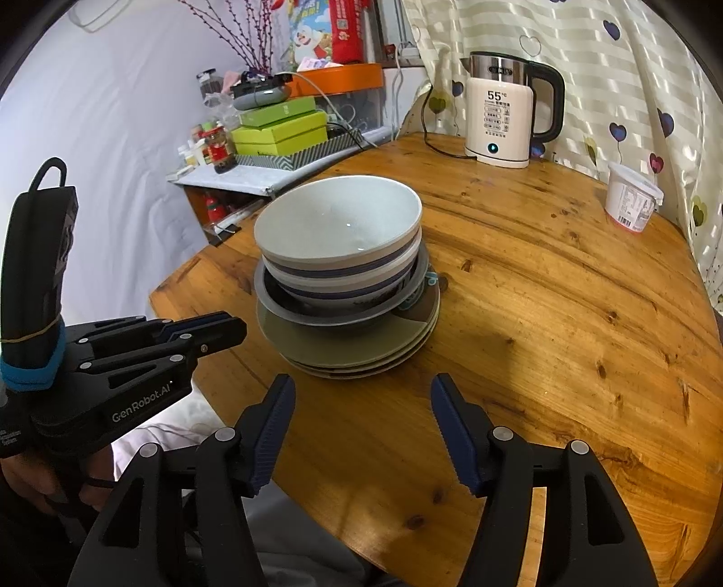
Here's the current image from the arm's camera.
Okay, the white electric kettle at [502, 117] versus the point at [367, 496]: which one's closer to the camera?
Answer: the point at [367, 496]
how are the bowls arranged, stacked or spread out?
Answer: stacked, on top of plates
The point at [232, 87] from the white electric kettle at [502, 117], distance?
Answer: 62.4 centimeters
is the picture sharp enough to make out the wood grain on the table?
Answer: Yes, the focus is good enough to see the grain and knots clearly.
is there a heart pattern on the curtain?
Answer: Yes, the curtain has hearts in several colours on it.
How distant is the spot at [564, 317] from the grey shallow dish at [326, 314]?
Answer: 21.5 centimeters
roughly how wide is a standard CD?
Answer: A standard CD is about 12 cm across.
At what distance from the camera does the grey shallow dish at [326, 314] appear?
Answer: 16.8 centimeters
